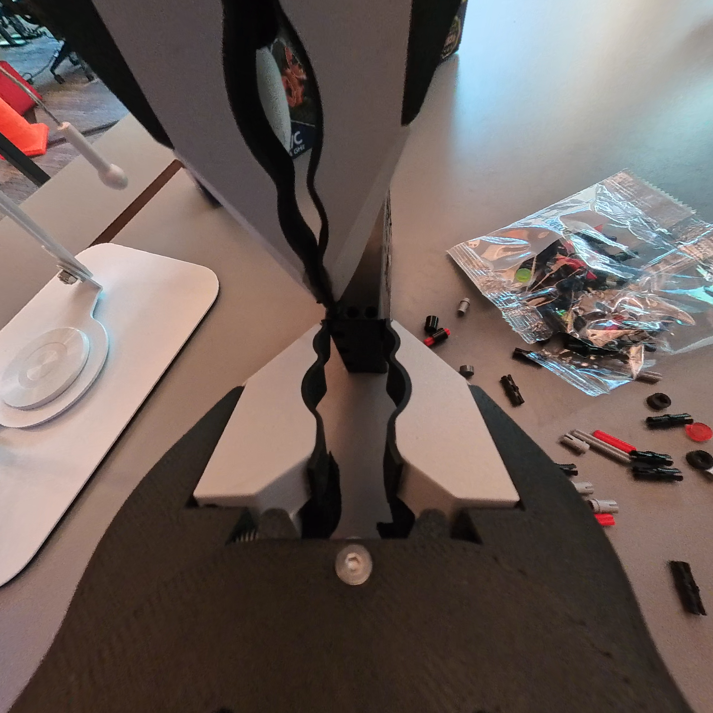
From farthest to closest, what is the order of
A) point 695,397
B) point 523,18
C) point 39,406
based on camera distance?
point 523,18
point 39,406
point 695,397

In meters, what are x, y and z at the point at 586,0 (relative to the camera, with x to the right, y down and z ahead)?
(0.256, -0.396, 0.333)

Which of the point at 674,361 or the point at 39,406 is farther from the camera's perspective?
the point at 39,406

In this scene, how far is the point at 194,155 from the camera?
75 mm

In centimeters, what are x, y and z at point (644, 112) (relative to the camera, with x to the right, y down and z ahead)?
(22.8, -19.3, 23.7)

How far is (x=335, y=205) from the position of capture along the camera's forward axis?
0.08m

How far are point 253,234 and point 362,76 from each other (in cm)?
5.1

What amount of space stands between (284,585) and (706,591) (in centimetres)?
16.7

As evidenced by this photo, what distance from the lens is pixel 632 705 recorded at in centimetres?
3.6

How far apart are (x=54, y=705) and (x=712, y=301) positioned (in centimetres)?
25.7

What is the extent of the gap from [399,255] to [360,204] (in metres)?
0.14

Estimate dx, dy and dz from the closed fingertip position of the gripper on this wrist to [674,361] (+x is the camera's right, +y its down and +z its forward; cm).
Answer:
(16.2, 1.8, 0.1)

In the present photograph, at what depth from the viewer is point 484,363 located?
169 mm

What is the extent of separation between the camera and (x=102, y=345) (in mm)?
211

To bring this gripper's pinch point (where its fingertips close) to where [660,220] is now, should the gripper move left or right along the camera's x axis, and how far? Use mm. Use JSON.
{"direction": "right", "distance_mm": 178}

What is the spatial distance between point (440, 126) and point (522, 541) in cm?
33.3

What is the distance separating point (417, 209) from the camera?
23.3 centimetres

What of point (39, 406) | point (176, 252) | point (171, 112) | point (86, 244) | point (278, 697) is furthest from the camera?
point (86, 244)

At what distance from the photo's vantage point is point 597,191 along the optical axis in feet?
0.65

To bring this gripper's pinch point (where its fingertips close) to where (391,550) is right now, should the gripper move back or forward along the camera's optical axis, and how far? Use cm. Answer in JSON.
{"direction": "back", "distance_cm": 10.1}

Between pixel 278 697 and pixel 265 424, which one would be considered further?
pixel 265 424

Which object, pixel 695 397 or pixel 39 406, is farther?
pixel 39 406

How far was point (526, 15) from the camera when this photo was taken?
13.42 inches

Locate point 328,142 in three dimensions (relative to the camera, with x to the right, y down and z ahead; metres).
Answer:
(-0.007, -0.051, 0.072)

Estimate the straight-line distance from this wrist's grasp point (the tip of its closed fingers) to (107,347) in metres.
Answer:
0.19

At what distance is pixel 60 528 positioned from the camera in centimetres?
16.6
